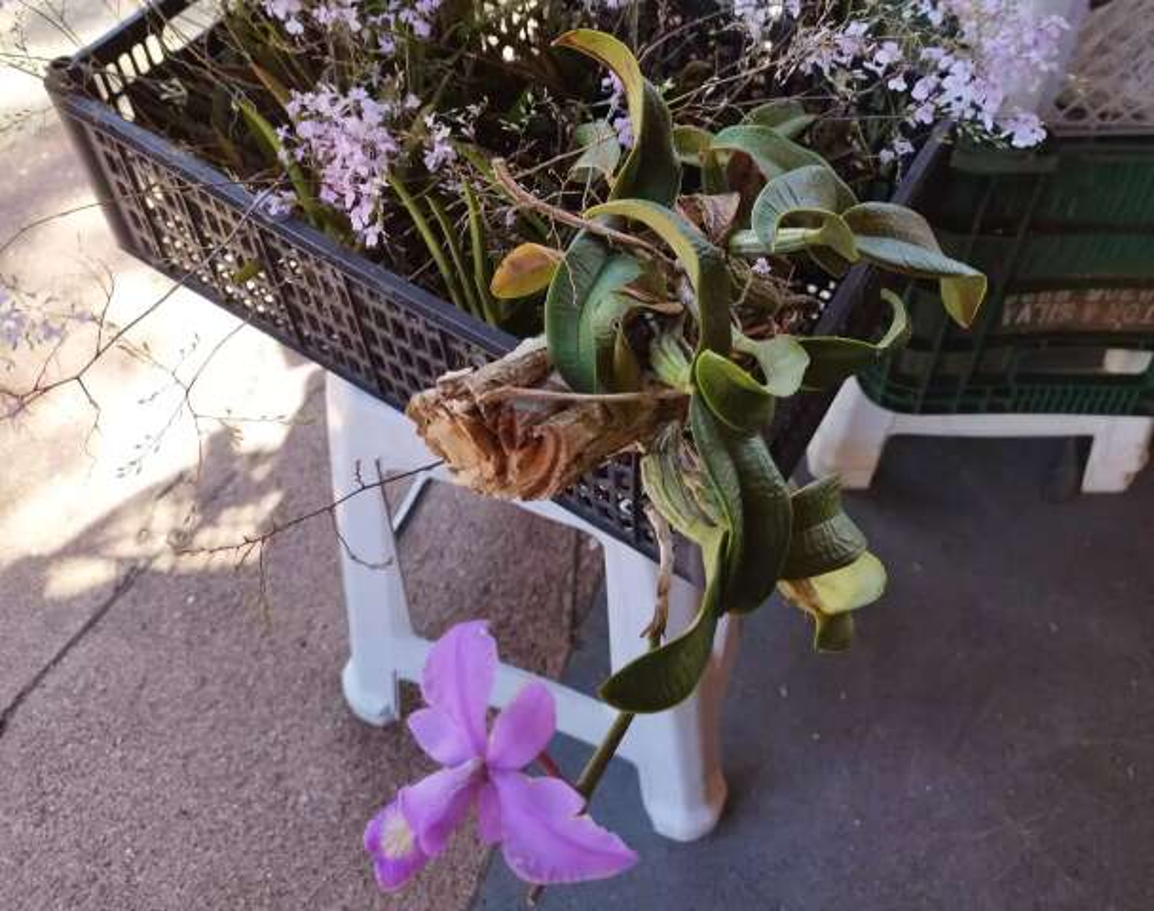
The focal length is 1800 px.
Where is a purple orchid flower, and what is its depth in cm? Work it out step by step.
Location: (488, 779)
Endpoints: (426, 661), (547, 883)
Apparent size = √((547 − 426)² + (883 − 661)²) = 253 px
Actual size ≈ 11.3 cm
Distance from the camera = focal length × actual size ÷ apparent size = 1800 × 11.3 ÷ 253 = 80.4 cm
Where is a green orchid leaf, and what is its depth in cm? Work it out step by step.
Location: (695, 644)
Endpoints: (661, 708), (680, 431)
Apparent size = √((680 − 661)² + (708 − 431)²) = 278 px
Actual size ≈ 12.4 cm
Distance from the camera = focal length × actual size ÷ apparent size = 1800 × 12.4 ÷ 278 = 80.3 cm
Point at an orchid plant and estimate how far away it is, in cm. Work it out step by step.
Location: (708, 456)
Endpoints: (519, 873), (792, 107)
Apparent size = √((792 − 519)² + (873 − 107)²) = 813 px
Actual size ≈ 39.6 cm
Distance from the camera = focal length × actual size ÷ apparent size = 1800 × 39.6 ÷ 813 = 87.7 cm
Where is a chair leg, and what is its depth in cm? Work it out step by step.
Location: (367, 557)
Endpoints: (344, 382), (382, 724)
Apparent size = √((382 − 344)² + (724 − 382)²) = 344 px
Actual size ≈ 27.5 cm
Distance from the camera = focal length × actual size ÷ apparent size = 1800 × 27.5 ÷ 344 = 143.9 cm
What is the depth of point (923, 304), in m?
1.463
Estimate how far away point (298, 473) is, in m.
1.802
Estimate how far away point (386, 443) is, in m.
1.261
